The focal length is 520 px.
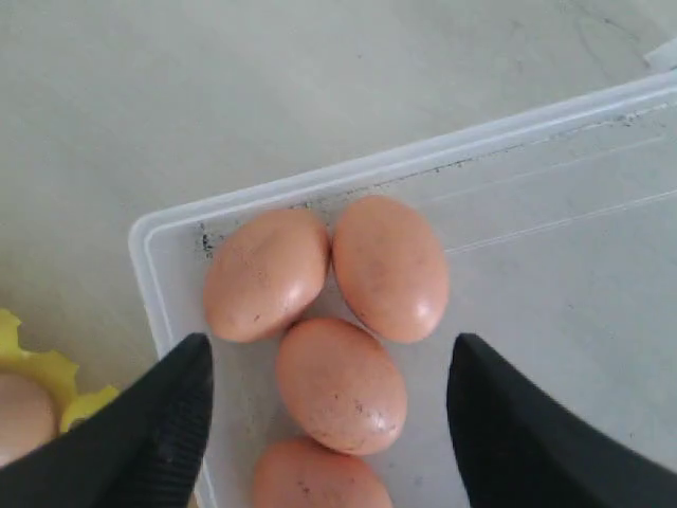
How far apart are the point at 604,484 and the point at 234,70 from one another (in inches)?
8.36

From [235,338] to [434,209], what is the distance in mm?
103

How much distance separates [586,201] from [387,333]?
11.2 cm

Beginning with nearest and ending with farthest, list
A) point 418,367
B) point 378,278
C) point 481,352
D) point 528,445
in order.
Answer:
point 528,445 → point 481,352 → point 378,278 → point 418,367

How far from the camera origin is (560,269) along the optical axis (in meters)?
0.232

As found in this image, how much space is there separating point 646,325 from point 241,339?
176 millimetres

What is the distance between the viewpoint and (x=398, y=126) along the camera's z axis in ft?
0.763

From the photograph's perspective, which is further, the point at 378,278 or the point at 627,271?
the point at 627,271

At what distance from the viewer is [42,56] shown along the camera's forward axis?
0.233 meters

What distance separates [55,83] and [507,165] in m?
0.203

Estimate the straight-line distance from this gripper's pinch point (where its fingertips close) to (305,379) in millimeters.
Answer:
70

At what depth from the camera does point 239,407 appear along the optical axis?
9.03 inches

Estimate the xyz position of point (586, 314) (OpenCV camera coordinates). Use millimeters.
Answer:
(110, 37, 232)

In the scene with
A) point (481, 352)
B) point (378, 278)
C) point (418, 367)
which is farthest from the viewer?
point (418, 367)

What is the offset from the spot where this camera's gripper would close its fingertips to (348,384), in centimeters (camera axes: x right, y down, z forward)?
(0.5, 2.2, 6.3)

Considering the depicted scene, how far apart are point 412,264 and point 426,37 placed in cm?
11.1

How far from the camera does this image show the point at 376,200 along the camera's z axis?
198 mm

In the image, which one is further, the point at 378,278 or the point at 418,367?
the point at 418,367

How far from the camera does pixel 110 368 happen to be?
22.9cm

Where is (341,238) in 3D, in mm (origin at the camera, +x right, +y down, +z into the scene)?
(1, 3, 195)

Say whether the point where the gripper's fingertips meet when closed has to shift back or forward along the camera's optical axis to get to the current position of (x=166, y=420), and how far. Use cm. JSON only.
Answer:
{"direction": "back", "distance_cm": 3.5}

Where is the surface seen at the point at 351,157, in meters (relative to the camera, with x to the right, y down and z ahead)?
(0.006, -0.033, 0.232)

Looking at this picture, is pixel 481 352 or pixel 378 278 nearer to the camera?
pixel 481 352

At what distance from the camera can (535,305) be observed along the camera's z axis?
231mm

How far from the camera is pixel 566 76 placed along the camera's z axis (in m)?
0.234

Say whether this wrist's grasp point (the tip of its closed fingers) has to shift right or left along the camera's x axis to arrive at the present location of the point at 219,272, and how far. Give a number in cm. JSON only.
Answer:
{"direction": "left", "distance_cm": 4.2}

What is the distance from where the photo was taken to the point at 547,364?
23.1 centimetres
